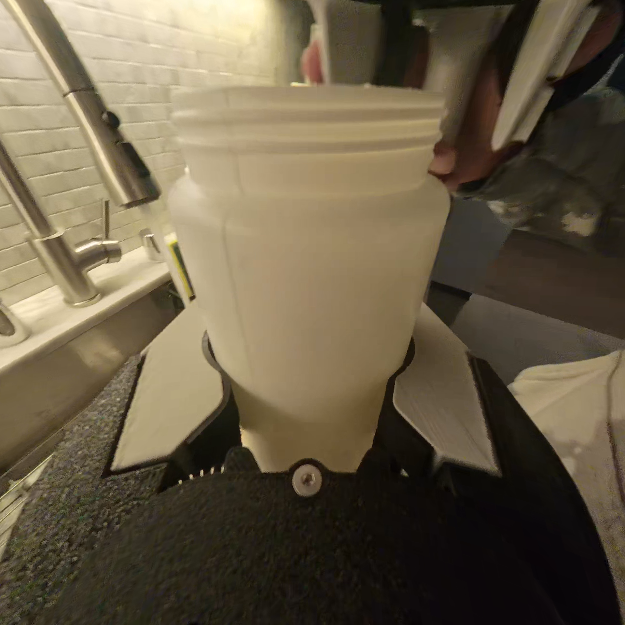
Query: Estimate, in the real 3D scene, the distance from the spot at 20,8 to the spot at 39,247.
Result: ~11.1in
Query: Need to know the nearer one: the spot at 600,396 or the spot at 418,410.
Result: the spot at 418,410
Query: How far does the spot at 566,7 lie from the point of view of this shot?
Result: ~2.8in
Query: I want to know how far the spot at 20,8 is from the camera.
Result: ~7.2in
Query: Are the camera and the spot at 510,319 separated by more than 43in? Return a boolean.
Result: true
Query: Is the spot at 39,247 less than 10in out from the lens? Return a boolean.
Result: false
